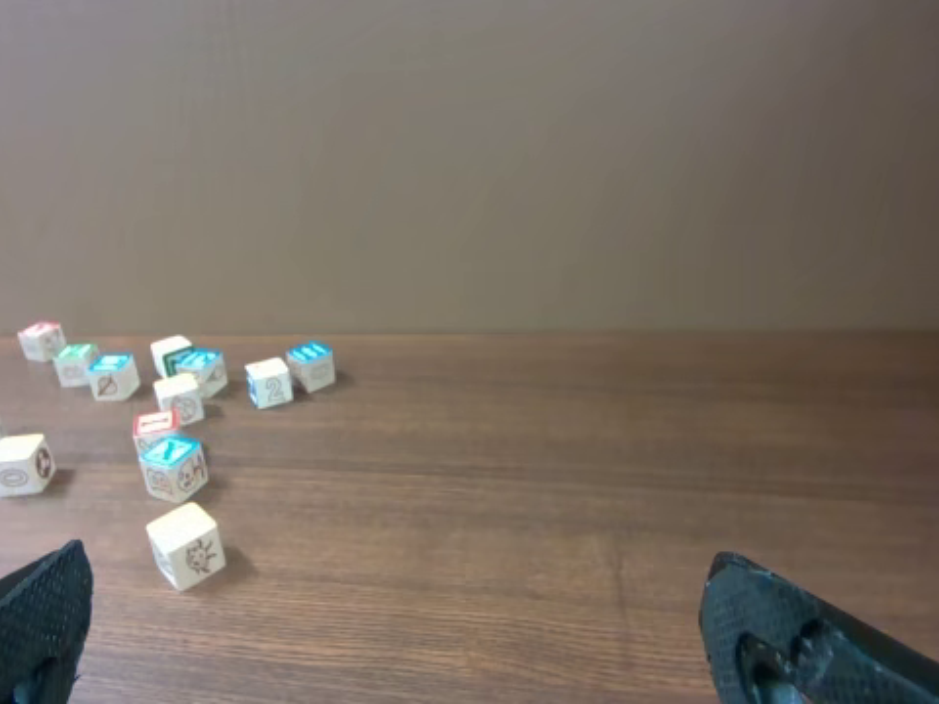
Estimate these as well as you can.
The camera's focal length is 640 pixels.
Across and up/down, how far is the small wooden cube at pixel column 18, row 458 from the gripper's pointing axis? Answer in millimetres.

258 mm to the left, 172 mm down.

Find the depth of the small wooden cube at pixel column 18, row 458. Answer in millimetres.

426 mm.

